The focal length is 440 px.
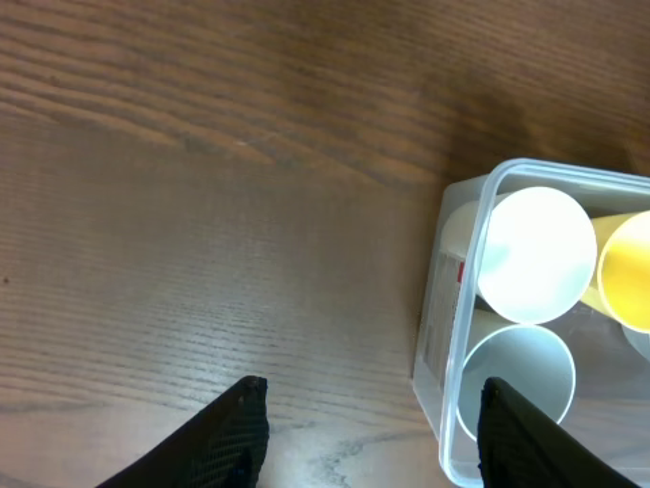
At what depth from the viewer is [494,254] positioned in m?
0.245

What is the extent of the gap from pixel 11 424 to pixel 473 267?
0.317 meters

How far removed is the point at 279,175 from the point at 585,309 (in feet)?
0.871

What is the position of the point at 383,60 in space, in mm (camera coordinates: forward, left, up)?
(305, -42, 129)

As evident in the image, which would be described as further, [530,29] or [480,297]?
[530,29]

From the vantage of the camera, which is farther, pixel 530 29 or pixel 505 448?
pixel 530 29

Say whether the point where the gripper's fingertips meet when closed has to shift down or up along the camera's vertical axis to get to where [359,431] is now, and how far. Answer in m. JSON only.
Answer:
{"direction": "down", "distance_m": 0.110}

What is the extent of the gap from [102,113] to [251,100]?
9.4 cm

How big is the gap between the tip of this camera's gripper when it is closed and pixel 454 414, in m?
0.164

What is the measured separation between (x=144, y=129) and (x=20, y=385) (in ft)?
0.616

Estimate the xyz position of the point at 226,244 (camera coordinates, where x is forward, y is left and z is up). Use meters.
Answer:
(0.311, 0.067, 0.000)

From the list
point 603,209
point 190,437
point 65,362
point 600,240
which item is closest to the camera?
point 190,437

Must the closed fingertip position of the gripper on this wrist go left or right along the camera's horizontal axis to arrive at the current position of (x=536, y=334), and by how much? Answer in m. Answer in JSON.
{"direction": "right", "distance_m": 0.119}

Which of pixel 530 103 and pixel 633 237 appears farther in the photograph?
pixel 530 103

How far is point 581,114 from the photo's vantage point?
0.322 m

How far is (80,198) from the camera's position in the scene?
29.9cm

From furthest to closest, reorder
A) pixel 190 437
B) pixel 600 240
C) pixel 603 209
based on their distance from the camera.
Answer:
pixel 603 209, pixel 600 240, pixel 190 437

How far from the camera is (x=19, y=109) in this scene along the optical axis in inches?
11.40

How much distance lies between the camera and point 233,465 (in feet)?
0.257

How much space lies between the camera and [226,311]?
0.316 metres

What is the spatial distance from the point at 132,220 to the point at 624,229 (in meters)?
0.316

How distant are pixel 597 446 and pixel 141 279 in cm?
39.3

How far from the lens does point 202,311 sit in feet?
1.030

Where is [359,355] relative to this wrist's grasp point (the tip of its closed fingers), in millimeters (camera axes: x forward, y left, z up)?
(234, -18, -50)

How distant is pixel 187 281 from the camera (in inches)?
12.24

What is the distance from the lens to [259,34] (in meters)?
0.297

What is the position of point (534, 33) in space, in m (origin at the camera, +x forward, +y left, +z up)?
(0.312, -0.156, 0.157)
